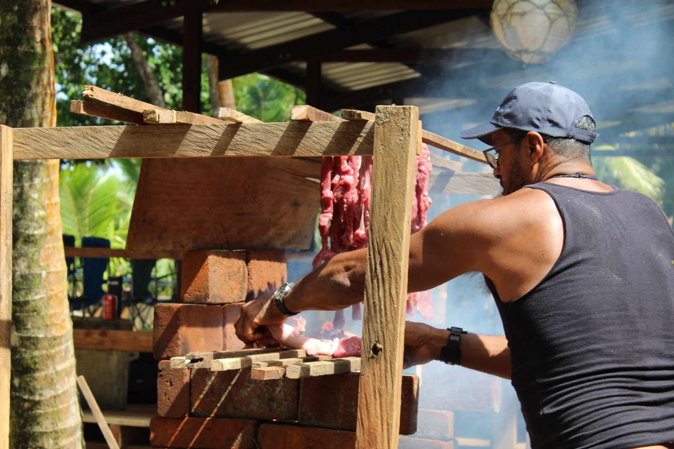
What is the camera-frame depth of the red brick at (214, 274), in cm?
355.1
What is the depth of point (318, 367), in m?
2.590
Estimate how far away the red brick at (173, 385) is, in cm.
333.2
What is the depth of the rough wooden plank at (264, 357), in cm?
265.4
